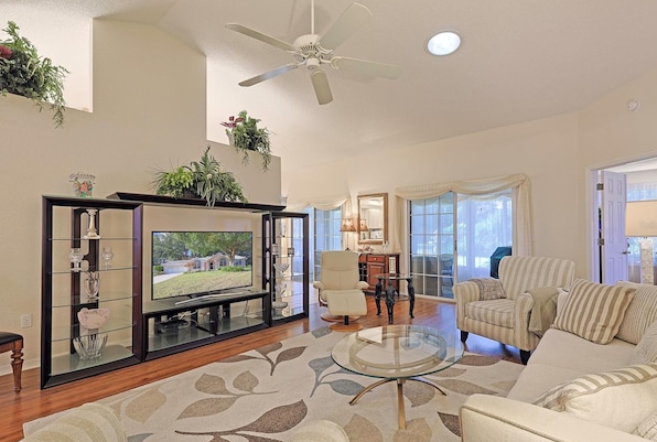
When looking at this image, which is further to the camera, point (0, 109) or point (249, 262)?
point (249, 262)

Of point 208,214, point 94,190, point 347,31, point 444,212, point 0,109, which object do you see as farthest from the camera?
point 444,212

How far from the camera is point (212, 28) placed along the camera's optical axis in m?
4.02

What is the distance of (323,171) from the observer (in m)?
7.85

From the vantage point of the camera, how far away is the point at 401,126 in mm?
5644

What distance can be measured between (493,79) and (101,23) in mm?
4537

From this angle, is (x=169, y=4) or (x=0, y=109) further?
(x=169, y=4)

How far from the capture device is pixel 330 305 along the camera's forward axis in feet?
14.0

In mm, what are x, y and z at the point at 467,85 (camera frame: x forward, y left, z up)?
(4431, -1797, 1745)

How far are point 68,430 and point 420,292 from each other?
5.92 metres

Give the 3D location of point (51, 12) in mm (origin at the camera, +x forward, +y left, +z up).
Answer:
(3427, 2777, 2085)

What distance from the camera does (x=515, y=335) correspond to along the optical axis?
3028 millimetres

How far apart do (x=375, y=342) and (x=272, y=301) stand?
241 centimetres

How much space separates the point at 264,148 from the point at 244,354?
9.42 ft

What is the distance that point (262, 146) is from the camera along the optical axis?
194 inches

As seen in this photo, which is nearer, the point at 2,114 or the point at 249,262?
the point at 2,114

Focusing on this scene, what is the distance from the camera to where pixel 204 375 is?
284 centimetres

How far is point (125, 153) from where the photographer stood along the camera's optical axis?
3.77m

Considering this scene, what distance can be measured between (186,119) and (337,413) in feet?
12.5

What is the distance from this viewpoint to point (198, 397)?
2.47 meters

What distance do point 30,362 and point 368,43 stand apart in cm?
462

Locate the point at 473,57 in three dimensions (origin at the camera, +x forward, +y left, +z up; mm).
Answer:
(3927, -1654, 1859)

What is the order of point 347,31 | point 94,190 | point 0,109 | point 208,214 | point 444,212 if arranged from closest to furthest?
point 347,31 < point 0,109 < point 94,190 < point 208,214 < point 444,212
